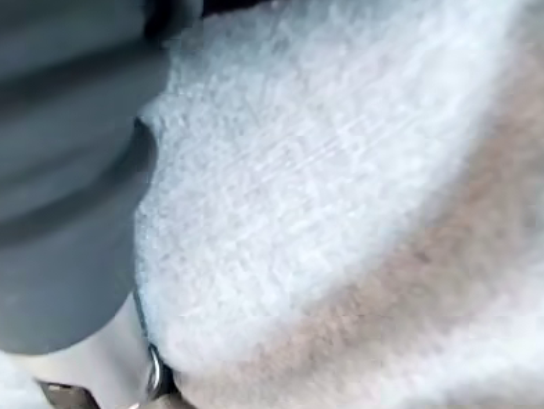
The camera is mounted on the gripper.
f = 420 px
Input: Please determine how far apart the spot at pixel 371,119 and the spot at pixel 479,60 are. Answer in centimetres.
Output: That's roughly 2.0cm.
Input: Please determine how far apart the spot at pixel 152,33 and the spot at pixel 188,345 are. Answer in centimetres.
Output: That's roughly 5.4cm.
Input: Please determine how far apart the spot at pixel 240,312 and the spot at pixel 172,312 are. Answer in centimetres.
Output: That's roughly 1.3cm.
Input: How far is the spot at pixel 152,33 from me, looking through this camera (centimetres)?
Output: 5.5cm.
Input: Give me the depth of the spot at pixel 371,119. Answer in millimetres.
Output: Close to 72mm.
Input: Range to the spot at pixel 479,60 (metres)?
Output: The depth is 0.075m.
